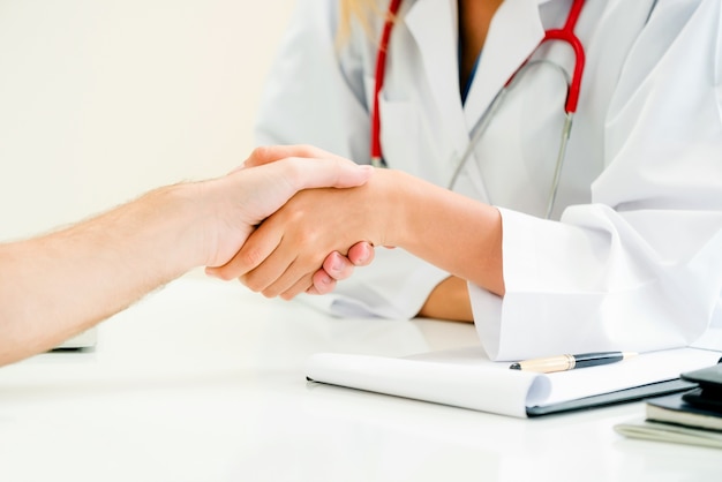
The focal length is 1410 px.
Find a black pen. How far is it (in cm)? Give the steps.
Position in the image: (570, 361)
Edge pixels: (509, 367), (636, 354)
Span in pixels = √((636 - 509)² + (367 - 354)²) = 128 px
Actual span ≈ 13.0 cm
Distance = focal length · actual span / span in pixels = 1410 · 13.0 / 128 = 143.2 cm
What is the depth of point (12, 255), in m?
1.376
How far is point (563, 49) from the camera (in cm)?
190.4
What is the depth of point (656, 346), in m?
1.588
